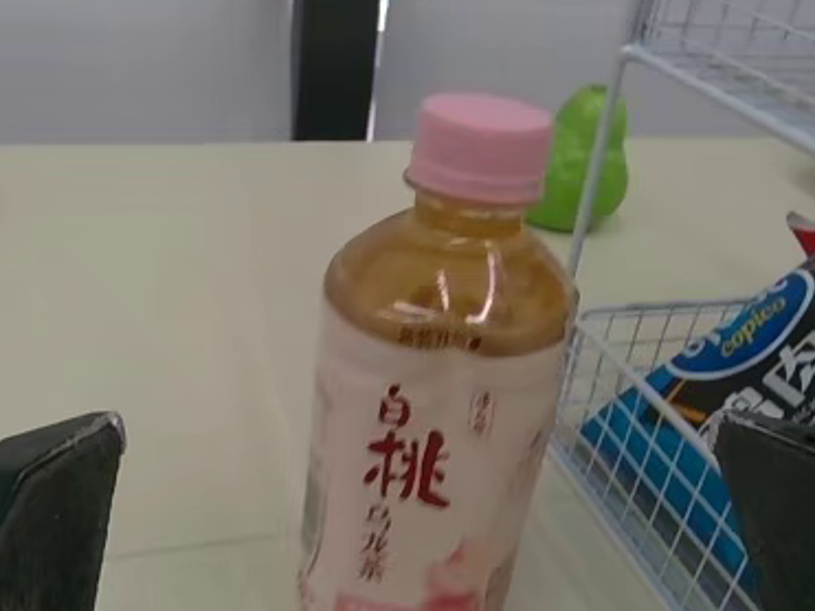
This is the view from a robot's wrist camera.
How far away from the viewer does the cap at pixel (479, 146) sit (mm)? 182
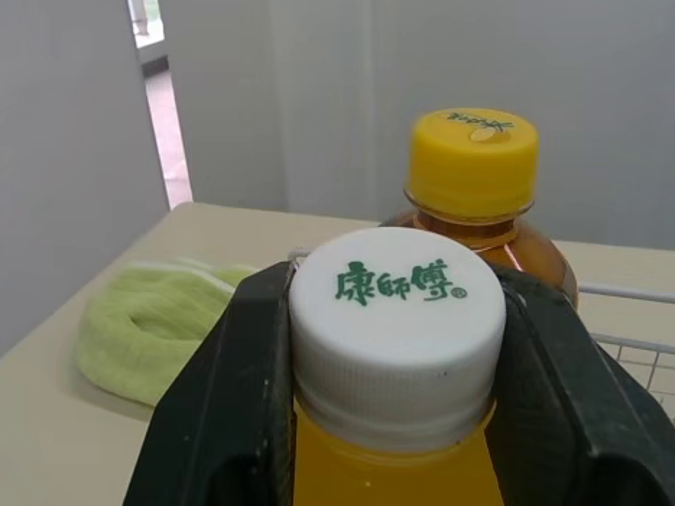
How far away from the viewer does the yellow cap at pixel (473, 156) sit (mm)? 96
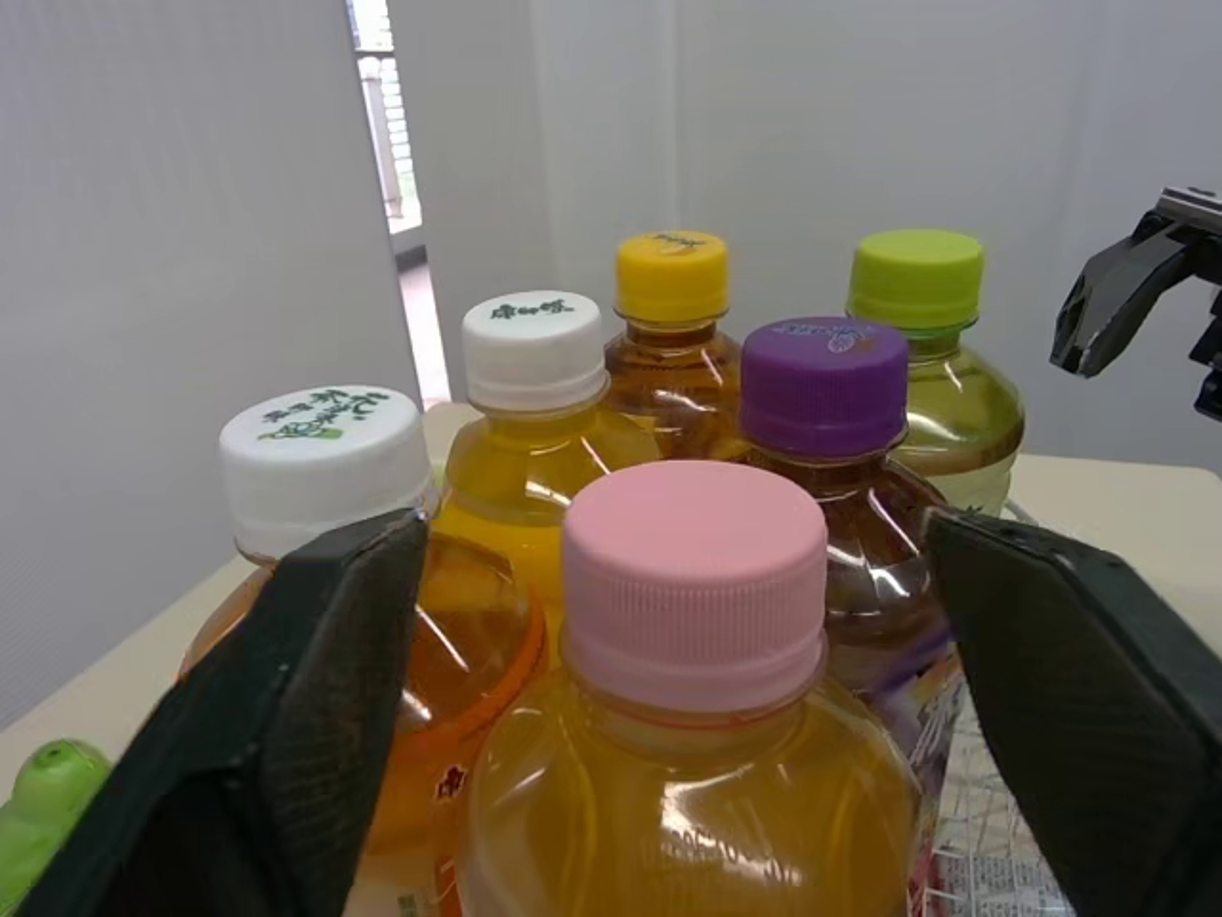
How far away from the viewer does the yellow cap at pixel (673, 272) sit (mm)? 187
